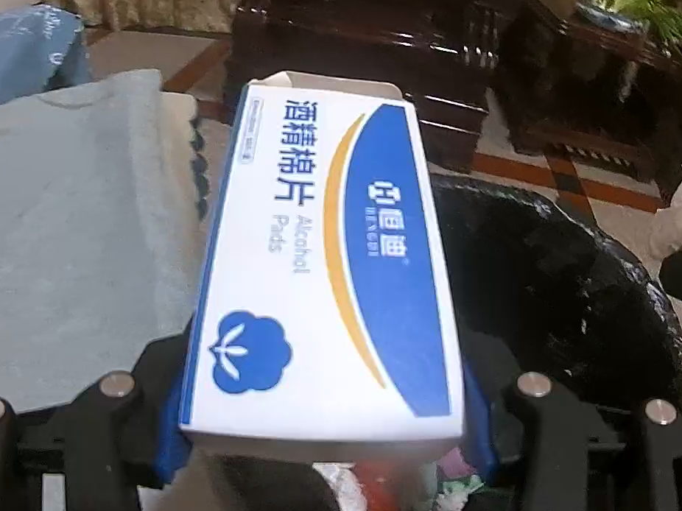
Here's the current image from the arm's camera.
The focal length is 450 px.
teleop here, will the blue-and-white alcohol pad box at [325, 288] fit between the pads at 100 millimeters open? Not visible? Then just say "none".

yes

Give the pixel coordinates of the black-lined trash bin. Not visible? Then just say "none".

[605, 288]

